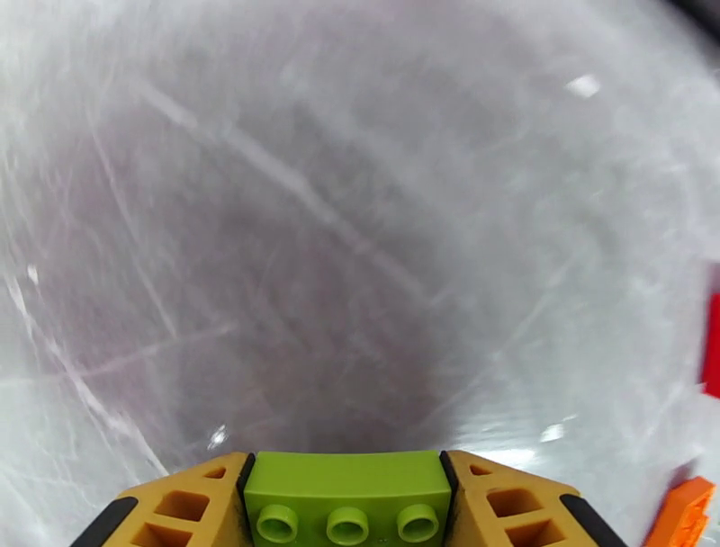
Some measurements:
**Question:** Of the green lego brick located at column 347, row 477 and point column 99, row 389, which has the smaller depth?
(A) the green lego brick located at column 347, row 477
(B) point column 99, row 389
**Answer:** A

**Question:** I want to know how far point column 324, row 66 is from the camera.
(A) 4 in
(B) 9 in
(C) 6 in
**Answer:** A

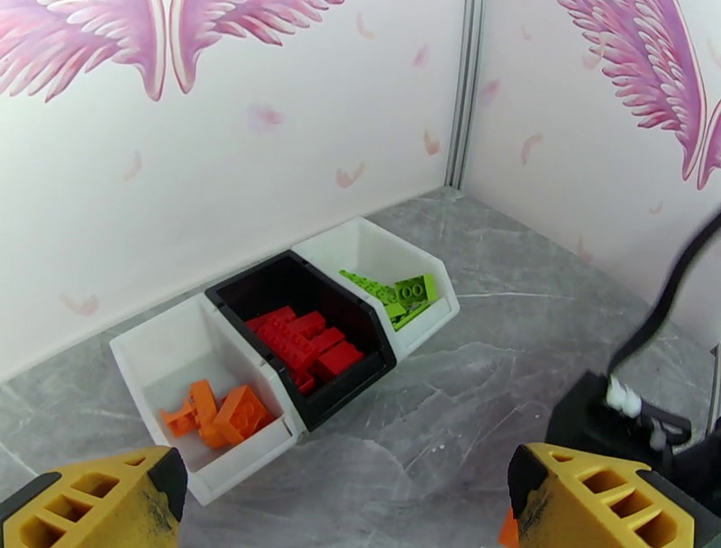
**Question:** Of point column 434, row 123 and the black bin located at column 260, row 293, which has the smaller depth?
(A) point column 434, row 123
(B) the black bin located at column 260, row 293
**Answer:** B

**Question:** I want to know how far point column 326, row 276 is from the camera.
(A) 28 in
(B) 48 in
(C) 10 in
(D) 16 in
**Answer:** D

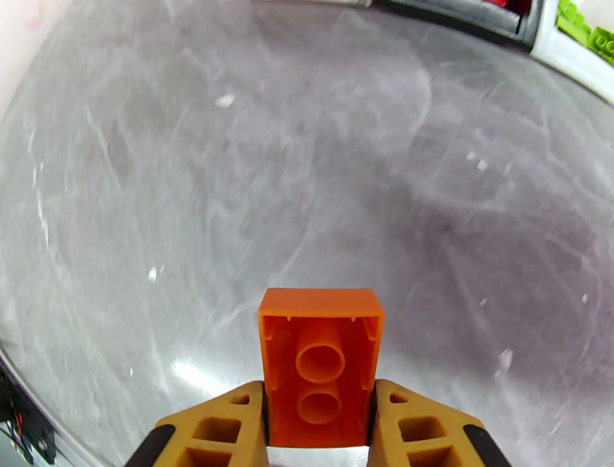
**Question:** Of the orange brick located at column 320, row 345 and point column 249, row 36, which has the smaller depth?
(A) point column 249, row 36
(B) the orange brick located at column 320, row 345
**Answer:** B

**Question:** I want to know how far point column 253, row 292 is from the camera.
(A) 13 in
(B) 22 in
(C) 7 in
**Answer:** C

